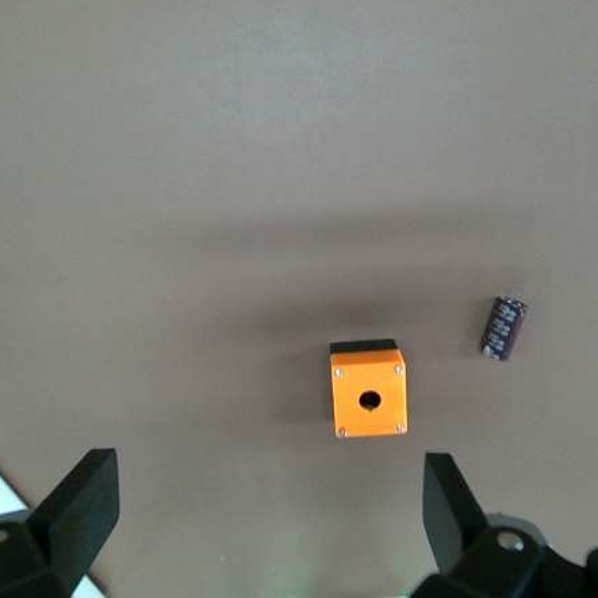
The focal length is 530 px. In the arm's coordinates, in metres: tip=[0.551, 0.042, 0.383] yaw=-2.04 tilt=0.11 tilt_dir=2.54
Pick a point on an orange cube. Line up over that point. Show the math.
Orange cube: pixel (367, 391)
Where the gripper would land: (301, 249)
Gap right in the picture ≈ 0.064 m
Gap up in the picture ≈ -0.132 m
Picture right, in the arm's axes = (cos(yaw), sin(yaw)) = (cos(-2.04), sin(-2.04)) = (-0.452, -0.892)
Picture up, in the arm's axes = (-sin(yaw), cos(yaw)) = (0.892, -0.452)
Move = gap right × picture right + gap up × picture up = 0.064 × (-0.452, -0.892) + (-0.132) × (0.892, -0.452) = (-0.147, 0.003) m
New position = tip + move = (0.551, 0.042) + (-0.147, 0.003) = (0.404, 0.045) m
Length of the move = √((-0.147)² + 0.003²) = 0.147 m
Lined up before moving (within 0.02 m)? 0.147 ≥ 0.02, so no
